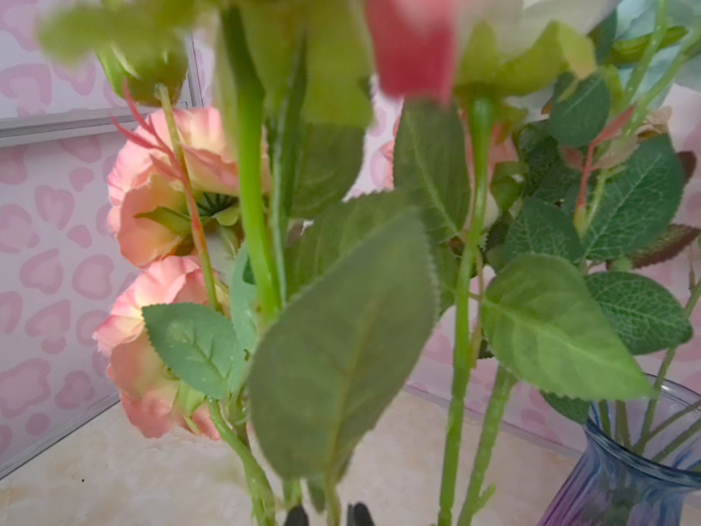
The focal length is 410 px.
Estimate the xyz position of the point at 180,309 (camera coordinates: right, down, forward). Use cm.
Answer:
(-6.0, 1.6, 13.7)

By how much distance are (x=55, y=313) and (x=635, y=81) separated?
0.730 m

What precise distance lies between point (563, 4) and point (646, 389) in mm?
89

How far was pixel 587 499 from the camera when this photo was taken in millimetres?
331

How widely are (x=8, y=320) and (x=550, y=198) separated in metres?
0.695

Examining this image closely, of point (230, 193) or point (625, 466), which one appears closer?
point (230, 193)

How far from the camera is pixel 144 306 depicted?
5.34 inches

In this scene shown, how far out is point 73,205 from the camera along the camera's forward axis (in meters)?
0.603

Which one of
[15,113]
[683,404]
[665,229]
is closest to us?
[665,229]

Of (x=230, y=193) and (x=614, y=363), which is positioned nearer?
(x=614, y=363)

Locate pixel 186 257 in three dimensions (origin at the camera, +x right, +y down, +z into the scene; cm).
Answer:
(-6.5, -0.2, 15.5)

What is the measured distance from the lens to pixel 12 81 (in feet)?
1.705

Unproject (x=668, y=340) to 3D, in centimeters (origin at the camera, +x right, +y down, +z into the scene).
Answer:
(11.4, 2.7, 15.3)

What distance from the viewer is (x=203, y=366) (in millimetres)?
141

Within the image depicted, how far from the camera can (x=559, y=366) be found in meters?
0.112

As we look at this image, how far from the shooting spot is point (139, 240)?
148 mm

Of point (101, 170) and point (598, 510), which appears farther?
point (101, 170)

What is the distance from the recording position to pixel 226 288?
0.147 metres

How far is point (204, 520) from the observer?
0.442 metres

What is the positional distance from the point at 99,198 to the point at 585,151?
2.248ft

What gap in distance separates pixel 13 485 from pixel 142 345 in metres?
0.556

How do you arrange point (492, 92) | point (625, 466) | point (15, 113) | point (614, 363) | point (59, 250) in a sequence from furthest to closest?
1. point (59, 250)
2. point (15, 113)
3. point (625, 466)
4. point (492, 92)
5. point (614, 363)

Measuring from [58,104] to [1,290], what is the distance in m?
0.259
